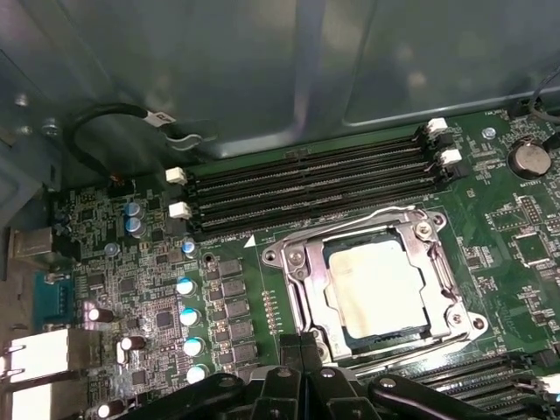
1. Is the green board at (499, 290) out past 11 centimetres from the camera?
yes
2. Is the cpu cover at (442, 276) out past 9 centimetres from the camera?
yes
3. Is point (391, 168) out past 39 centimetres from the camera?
no
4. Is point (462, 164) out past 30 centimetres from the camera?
no
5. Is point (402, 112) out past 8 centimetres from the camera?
yes
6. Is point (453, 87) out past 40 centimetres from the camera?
no
